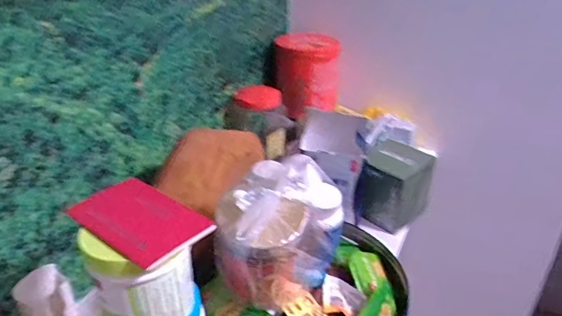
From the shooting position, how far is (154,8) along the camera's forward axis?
665 millimetres

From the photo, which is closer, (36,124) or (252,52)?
(36,124)

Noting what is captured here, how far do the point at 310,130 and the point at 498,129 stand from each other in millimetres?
606

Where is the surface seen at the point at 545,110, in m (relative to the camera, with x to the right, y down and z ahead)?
(0.616, -0.110, 1.025)

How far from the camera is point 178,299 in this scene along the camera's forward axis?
0.423 m

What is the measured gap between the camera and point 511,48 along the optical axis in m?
0.848

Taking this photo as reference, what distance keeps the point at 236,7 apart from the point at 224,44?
0.077 m

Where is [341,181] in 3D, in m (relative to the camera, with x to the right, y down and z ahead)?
(0.103, 0.041, 0.748)

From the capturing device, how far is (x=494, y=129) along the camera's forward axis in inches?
43.78

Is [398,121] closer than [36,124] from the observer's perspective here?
No

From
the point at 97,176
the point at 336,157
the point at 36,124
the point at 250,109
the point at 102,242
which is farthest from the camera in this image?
the point at 250,109

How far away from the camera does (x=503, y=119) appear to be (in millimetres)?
1076

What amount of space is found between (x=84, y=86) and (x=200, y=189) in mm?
208

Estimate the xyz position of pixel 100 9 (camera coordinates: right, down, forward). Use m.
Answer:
(-0.239, -0.197, 0.582)

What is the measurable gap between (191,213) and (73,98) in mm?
269

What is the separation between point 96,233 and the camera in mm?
401

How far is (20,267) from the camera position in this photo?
21.94 inches

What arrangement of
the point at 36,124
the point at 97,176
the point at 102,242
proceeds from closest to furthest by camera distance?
the point at 102,242, the point at 36,124, the point at 97,176

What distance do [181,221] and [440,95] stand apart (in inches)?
31.35

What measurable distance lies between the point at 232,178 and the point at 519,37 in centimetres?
58.4

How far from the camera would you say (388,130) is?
919 mm

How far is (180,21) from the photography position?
2.353 ft

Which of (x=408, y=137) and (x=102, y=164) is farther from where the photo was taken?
(x=408, y=137)
